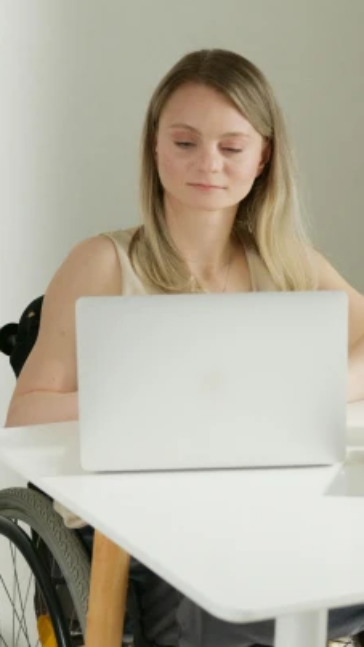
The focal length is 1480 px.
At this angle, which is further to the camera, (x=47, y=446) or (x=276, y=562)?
(x=47, y=446)

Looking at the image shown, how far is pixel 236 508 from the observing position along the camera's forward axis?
148cm

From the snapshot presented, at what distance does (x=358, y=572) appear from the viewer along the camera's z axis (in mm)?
1268

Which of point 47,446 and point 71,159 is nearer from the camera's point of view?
point 47,446

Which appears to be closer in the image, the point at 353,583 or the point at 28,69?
the point at 353,583

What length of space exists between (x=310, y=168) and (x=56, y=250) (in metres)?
0.54

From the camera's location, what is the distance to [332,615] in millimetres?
1724

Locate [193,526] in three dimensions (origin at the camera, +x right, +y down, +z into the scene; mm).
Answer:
(11, 193, 1415)

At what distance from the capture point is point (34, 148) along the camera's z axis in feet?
8.65

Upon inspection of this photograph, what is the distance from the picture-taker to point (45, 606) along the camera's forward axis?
1861mm

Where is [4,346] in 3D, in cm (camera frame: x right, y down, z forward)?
(-26, 3, 220)

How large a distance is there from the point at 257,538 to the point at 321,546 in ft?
0.20

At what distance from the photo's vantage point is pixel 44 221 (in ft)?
8.73

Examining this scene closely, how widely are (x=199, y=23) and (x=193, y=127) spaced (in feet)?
2.35

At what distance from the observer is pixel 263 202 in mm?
2179

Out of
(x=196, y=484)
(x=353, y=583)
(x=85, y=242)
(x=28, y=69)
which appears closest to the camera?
(x=353, y=583)

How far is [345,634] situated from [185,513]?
0.38 metres

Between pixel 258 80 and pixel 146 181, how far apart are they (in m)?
0.22

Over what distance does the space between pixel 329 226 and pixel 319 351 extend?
1343 mm

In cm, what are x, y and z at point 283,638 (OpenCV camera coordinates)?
(9, 27, 130)

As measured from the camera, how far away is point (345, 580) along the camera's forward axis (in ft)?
4.10

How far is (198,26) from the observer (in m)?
2.73

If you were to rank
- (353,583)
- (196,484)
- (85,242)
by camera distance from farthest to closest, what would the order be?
1. (85,242)
2. (196,484)
3. (353,583)
